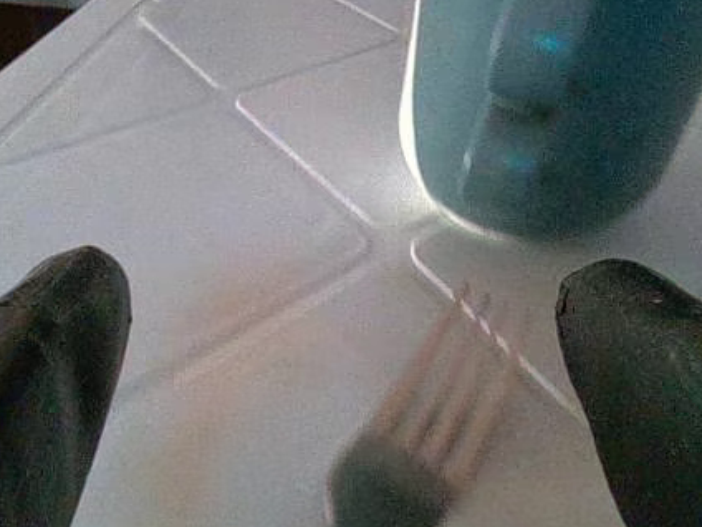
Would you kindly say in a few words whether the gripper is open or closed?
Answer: It is open
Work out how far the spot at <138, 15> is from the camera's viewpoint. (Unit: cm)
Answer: around 31.2 cm
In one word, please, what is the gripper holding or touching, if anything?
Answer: Nothing
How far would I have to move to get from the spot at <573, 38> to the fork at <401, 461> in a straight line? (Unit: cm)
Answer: around 9.3 cm
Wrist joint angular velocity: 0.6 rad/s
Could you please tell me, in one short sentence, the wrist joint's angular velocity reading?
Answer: The wrist joint's angular velocity is 0.6 rad/s.
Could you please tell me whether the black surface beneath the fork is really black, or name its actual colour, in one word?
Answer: White
